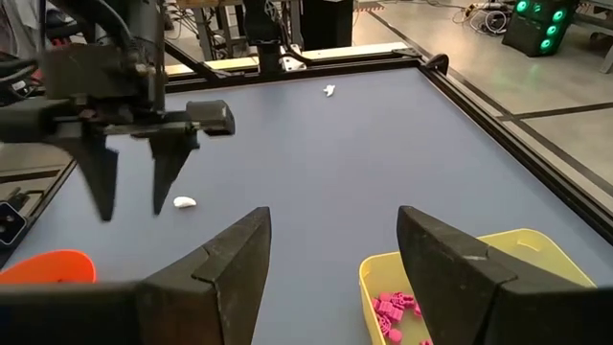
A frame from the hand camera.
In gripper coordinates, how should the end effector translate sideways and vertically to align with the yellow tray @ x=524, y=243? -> It's 206 mm to the right and 120 mm down in the gripper's frame.
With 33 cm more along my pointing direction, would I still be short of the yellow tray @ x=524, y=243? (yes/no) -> no
